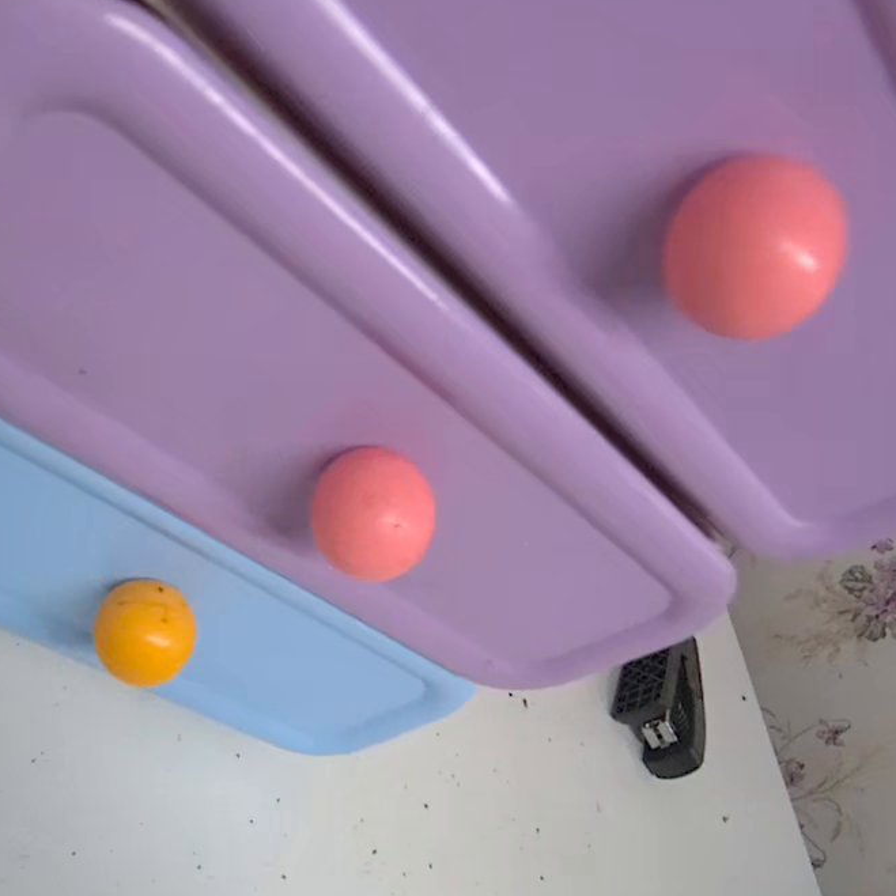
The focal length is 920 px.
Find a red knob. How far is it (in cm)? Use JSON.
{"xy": [756, 245], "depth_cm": 12.6}
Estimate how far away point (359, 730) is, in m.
0.280
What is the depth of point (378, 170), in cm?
13.2
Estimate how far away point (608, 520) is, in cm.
19.0
